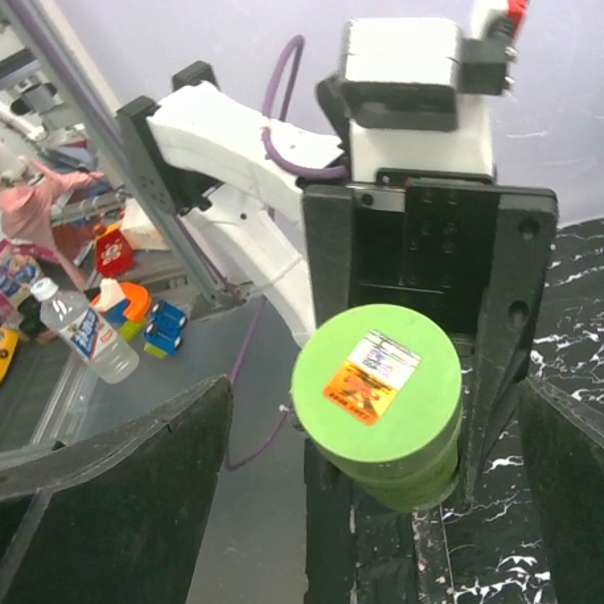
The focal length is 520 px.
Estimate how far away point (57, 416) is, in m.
0.835
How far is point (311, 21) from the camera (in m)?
0.648
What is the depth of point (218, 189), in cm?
50.4
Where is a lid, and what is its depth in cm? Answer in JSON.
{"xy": [378, 373], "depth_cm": 14.9}
